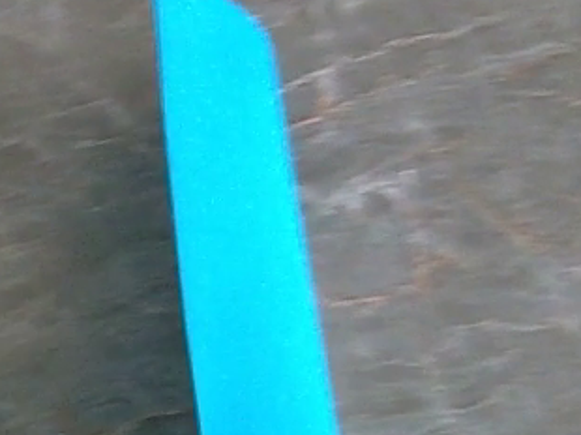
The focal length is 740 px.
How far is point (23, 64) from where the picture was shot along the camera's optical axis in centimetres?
16.4

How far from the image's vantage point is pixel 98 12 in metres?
0.174

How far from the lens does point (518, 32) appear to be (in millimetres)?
216

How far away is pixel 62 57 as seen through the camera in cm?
16.8

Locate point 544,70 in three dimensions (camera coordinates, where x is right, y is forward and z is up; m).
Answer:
(0.070, 0.215, 0.041)

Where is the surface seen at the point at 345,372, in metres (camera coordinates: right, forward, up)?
(0.013, 0.171, -0.036)

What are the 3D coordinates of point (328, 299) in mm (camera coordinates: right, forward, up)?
(9, 174, -19)

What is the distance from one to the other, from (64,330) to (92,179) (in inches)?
1.37

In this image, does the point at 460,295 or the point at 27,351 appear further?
the point at 460,295

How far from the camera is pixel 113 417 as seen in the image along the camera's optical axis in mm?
150

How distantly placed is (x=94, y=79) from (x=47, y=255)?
0.043m

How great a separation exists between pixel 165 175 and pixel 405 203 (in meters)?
0.061

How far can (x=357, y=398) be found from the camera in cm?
17.0

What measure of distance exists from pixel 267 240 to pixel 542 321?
8.0 cm

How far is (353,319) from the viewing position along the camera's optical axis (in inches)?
6.89

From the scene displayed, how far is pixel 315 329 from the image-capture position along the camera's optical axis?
0.558 feet

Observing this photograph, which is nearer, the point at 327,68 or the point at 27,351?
the point at 27,351

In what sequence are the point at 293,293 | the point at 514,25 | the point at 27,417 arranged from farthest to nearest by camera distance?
the point at 514,25 > the point at 293,293 > the point at 27,417

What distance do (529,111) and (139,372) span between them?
128 millimetres

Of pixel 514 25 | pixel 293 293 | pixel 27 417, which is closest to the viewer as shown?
pixel 27 417

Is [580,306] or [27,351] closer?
[27,351]

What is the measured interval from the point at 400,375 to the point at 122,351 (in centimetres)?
6.6

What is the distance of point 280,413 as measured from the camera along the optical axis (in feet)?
0.479
